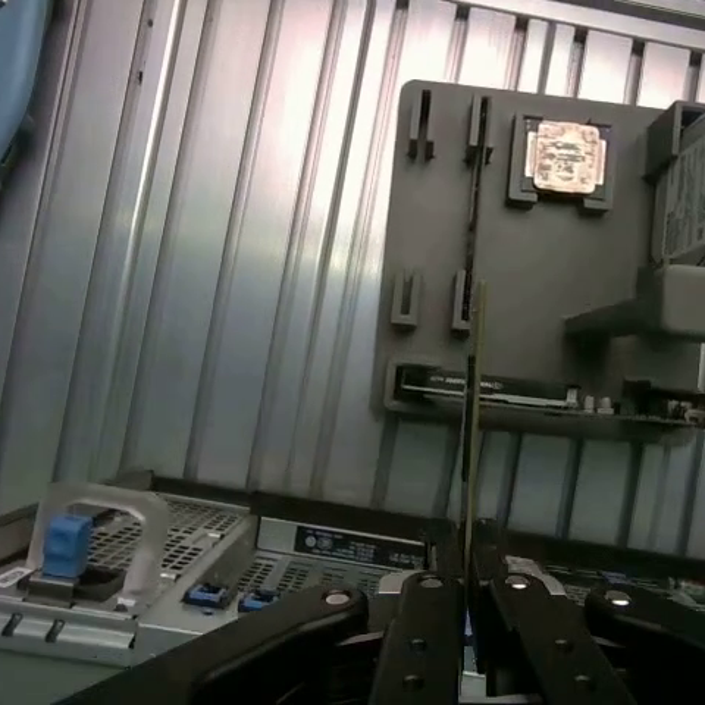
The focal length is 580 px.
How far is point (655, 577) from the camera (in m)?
0.346
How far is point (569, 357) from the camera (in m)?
0.360
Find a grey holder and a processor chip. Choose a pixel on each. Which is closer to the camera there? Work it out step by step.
Grey holder: pixel (143, 505), depth: about 22.5 cm
Processor chip: pixel (570, 147), depth: about 35.3 cm
Compare the depths: 22.5 < 35.3
Answer: grey holder
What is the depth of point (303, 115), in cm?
36.7
